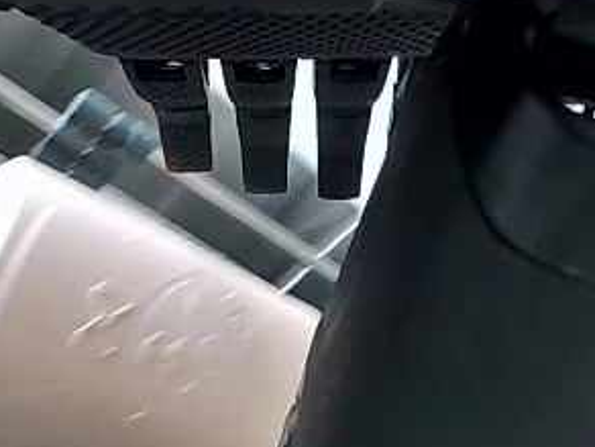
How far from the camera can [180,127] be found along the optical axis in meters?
0.154

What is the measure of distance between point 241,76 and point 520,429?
9.9 centimetres

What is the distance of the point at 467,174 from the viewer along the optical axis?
6.9 centimetres

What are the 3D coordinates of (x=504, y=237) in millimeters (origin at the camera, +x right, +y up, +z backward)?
(23, -1, -68)

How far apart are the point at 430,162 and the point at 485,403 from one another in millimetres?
31

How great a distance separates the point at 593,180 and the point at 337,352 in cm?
4.6

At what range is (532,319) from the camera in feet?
0.234

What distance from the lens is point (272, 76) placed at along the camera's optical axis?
0.473ft

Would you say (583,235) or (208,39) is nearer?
(583,235)

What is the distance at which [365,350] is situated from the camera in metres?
0.087

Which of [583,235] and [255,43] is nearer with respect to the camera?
[583,235]

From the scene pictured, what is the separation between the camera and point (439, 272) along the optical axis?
0.246ft

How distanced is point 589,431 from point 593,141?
4.0 cm

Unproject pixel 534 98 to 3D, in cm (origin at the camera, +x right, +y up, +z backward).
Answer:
(2.4, 1.3, -6.1)

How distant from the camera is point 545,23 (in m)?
0.061

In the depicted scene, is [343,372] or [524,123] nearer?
[524,123]

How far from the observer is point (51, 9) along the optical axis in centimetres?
6.8

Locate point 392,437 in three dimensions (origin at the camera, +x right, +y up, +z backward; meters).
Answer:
(0.013, -0.029, -0.087)

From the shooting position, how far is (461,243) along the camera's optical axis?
2.83 inches
